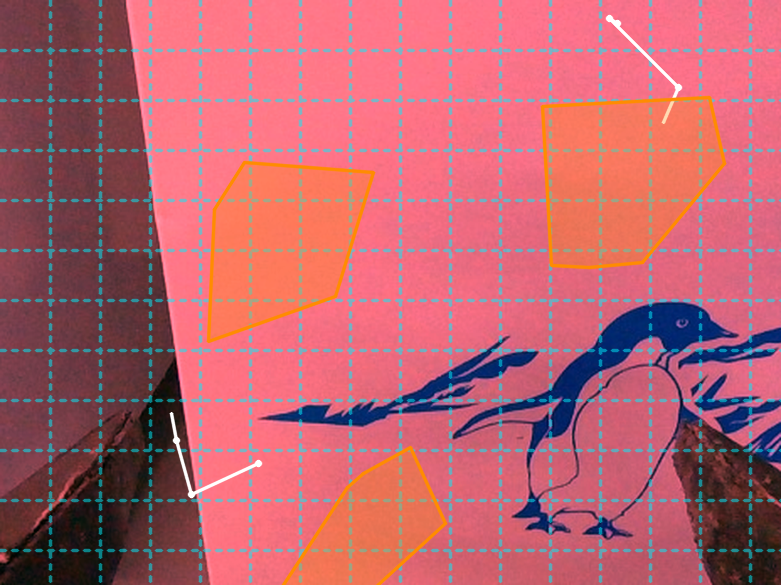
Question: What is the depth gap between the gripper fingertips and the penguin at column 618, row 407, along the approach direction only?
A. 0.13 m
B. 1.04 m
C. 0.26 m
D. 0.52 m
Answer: A

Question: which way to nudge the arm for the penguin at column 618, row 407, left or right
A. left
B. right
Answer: B

